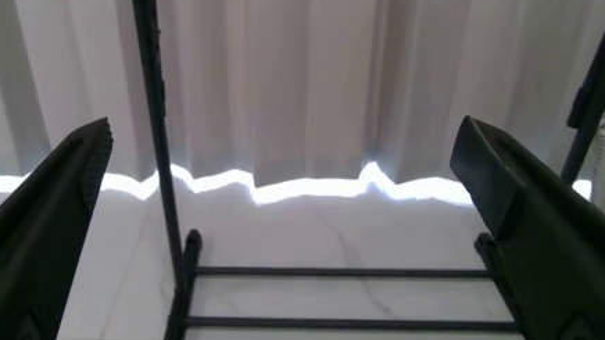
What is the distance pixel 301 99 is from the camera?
1198mm

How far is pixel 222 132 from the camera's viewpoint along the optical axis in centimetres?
125.9

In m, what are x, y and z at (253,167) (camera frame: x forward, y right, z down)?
(1.272, -0.141, -0.009)

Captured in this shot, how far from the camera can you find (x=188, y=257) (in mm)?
1047

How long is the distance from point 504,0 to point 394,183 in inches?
20.98

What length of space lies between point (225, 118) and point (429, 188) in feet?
1.982

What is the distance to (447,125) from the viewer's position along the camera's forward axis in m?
1.239

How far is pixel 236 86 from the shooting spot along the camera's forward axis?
1.184m

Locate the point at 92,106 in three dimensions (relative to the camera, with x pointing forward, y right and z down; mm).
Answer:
(1131, -553, -168)

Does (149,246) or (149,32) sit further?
(149,246)

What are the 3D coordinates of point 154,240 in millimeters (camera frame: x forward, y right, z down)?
(1107, -368, 176)

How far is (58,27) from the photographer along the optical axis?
39.86 inches

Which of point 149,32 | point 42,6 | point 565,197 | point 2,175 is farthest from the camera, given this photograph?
point 2,175

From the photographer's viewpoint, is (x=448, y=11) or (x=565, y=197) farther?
(x=448, y=11)

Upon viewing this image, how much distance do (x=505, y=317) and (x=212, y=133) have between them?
2.699ft

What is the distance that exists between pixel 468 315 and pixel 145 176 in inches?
34.86

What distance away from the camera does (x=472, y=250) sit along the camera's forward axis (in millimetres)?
1183

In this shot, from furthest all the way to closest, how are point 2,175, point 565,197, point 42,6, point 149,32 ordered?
point 2,175 > point 42,6 > point 149,32 > point 565,197

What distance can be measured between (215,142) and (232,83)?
0.601 feet

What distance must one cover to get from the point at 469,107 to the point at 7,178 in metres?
1.259

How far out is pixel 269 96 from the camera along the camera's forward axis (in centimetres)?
117.8

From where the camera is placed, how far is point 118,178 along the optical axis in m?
1.269
